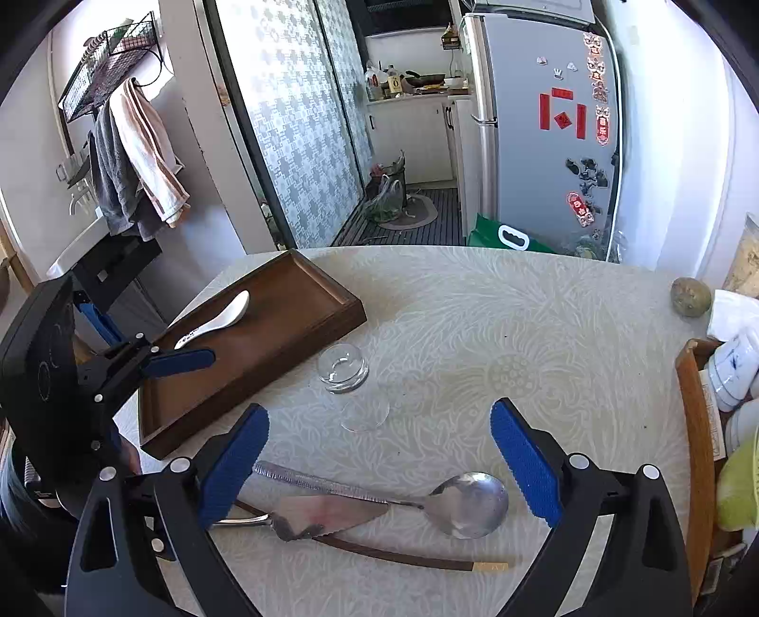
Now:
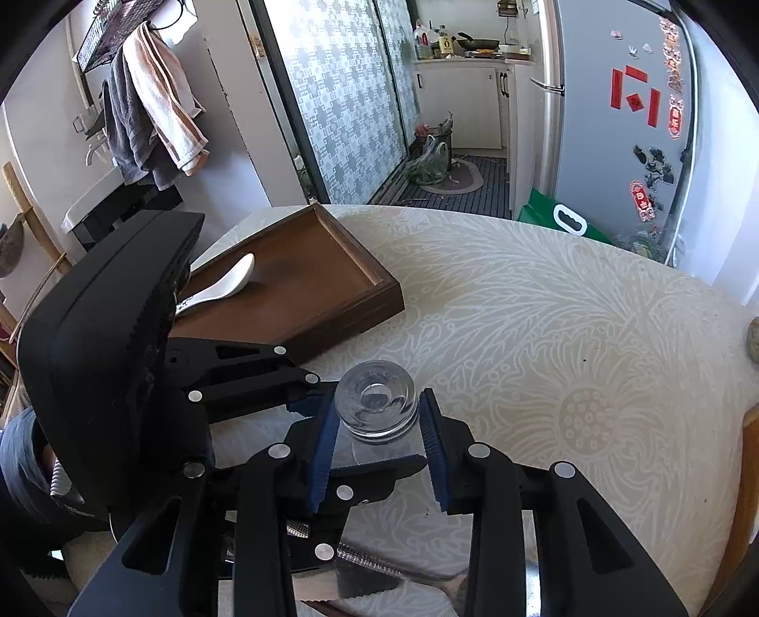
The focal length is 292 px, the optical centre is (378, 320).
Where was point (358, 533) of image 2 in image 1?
[351, 475]
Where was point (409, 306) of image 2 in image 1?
[370, 318]
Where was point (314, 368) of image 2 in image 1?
[301, 371]
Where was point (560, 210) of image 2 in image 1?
[504, 230]
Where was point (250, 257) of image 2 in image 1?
[245, 293]
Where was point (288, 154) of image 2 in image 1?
[257, 203]
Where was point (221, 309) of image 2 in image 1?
[225, 336]
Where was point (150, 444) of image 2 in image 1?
on the gripper
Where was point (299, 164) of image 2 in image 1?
[267, 212]
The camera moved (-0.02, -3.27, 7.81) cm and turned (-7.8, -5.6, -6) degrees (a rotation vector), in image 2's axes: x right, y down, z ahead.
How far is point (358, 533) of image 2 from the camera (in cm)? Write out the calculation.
In image 1: (351, 475)
Lens distortion: too large to triangulate
Depth ≈ 12.9 cm
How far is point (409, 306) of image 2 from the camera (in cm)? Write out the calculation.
In image 1: (370, 318)
Lens distortion: small
With the camera's turn undone = (370, 318) rotated by (7.8, 5.6, 6) degrees = (401, 279)
Parallax in y = 279 - 306 = -27 px
Pixels from centre = 279 - 320 = -41 px
Depth = (focal length × move down - pixels from centre × move ahead) / parallax = (292 × (-3.27) - (-41) × 7.81) / (-27) = (-954.84 - (-320.21)) / (-27) = -634.63 / (-27) = 23.5 cm
